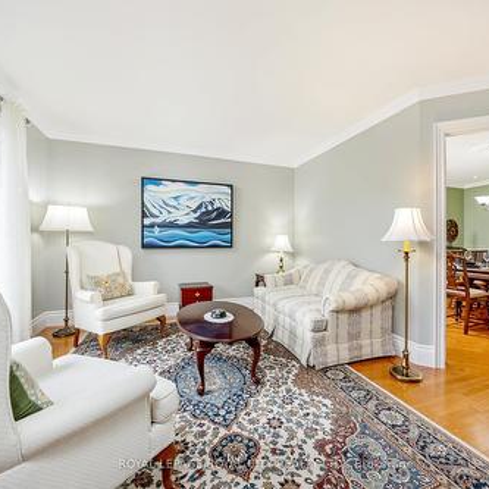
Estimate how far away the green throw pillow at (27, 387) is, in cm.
91.3
